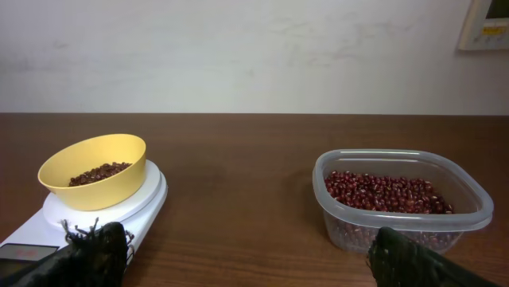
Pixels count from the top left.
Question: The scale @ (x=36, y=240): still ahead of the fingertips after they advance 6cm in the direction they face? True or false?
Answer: True

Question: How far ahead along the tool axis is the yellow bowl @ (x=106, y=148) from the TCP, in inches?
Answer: About 10.2in.

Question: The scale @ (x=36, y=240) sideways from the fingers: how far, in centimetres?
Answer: 24.5cm to the left or so.

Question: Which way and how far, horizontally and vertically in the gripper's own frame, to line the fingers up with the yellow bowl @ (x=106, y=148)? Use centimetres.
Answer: It's 21.1cm to the left and 9.0cm down in the gripper's frame.

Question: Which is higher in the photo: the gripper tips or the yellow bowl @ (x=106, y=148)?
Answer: The yellow bowl @ (x=106, y=148) is higher in the photo.

